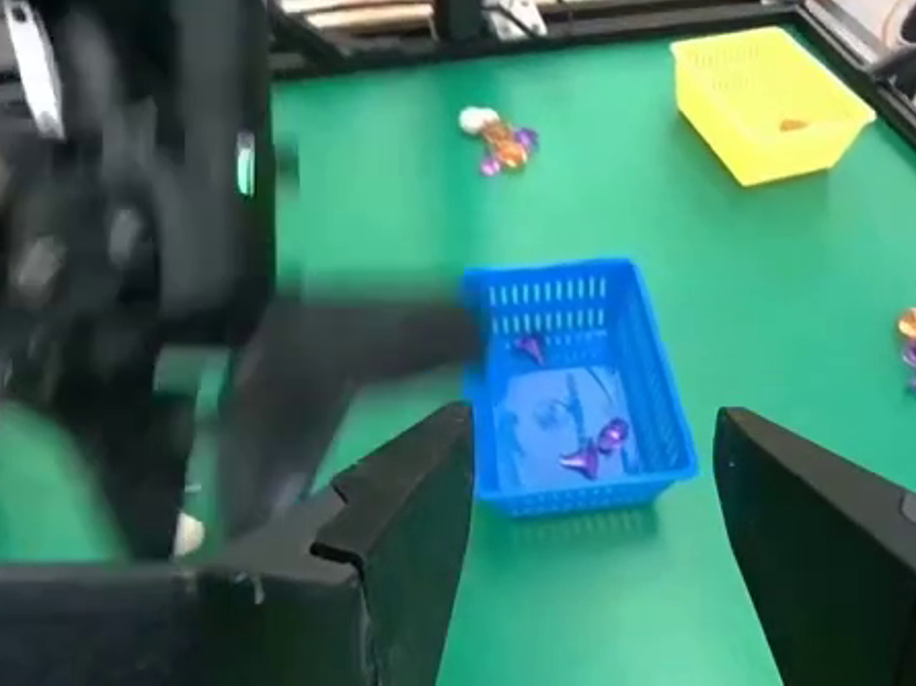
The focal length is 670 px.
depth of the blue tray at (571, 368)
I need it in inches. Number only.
17.0
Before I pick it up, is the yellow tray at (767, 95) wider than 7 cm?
Yes.
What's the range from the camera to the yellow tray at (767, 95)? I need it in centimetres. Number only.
63.3
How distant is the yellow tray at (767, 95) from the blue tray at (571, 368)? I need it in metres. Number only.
0.374
